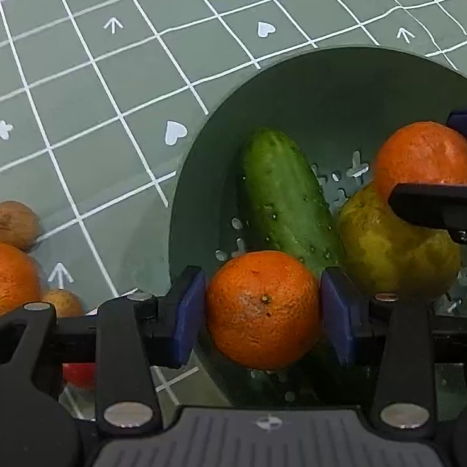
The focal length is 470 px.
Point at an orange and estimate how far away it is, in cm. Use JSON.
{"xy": [263, 307], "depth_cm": 13.9}
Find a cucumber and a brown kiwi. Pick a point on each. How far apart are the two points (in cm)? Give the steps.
Cucumber: pixel (285, 200), depth ≈ 20.9 cm
Brown kiwi: pixel (14, 225), depth ≈ 21.3 cm
Difference in the image plane ≈ 13.8 cm
Depth difference = 21.3 - 20.9 = 0.4 cm
Straight-line distance = √(difference in the image plane² + depth difference²) = √(13.8² + 0.4²) = 13.8 cm
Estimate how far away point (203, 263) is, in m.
0.19
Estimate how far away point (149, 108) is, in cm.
28.1
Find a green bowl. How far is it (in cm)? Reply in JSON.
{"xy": [329, 86], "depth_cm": 23.4}
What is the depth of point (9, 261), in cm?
19.4
